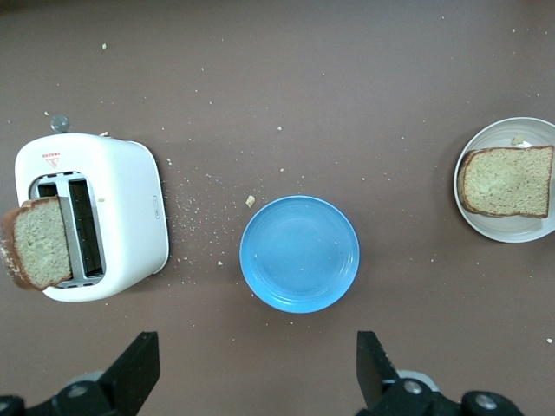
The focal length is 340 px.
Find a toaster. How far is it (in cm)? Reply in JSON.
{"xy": [102, 178], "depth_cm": 42.1}
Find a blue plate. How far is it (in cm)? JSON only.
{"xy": [299, 256], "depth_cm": 57.3}
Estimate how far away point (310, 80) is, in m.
0.550
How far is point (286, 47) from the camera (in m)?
0.547
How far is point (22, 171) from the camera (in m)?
0.423
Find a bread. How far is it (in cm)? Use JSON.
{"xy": [33, 244], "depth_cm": 38.4}
